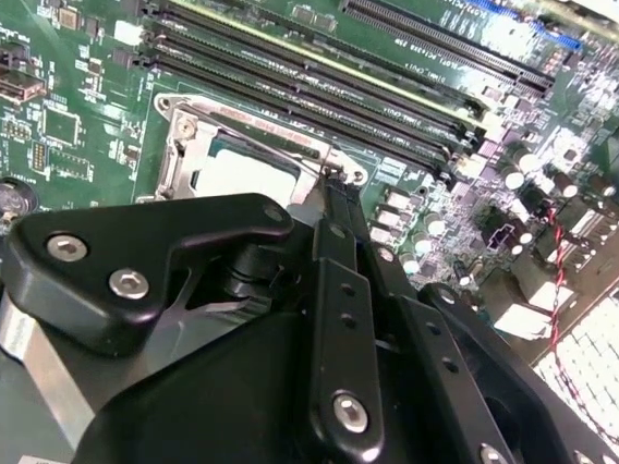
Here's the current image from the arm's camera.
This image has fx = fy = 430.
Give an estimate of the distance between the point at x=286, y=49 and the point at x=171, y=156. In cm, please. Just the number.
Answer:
7.2
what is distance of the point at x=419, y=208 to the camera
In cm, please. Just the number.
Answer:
21.4
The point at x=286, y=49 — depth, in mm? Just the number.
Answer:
173
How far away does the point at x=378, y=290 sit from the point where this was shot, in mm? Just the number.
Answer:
109
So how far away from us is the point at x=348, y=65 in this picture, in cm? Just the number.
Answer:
17.7
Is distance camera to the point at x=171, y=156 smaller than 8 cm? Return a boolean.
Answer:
False
